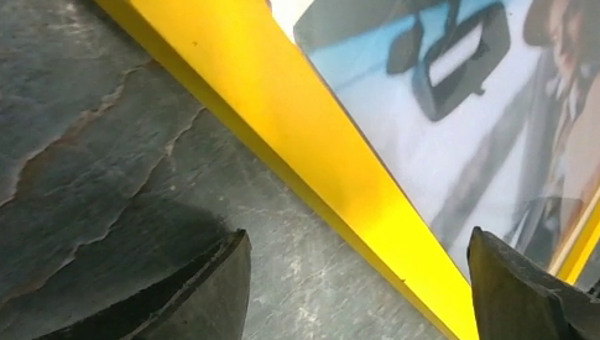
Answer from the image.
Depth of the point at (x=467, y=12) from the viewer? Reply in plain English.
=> I'd say 17 centimetres.
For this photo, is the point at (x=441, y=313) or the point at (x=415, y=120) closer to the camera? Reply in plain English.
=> The point at (x=415, y=120) is the nearer one.
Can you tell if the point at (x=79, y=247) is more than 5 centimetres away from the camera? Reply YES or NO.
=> YES.
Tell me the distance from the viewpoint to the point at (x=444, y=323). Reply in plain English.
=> I'd estimate 23 centimetres.
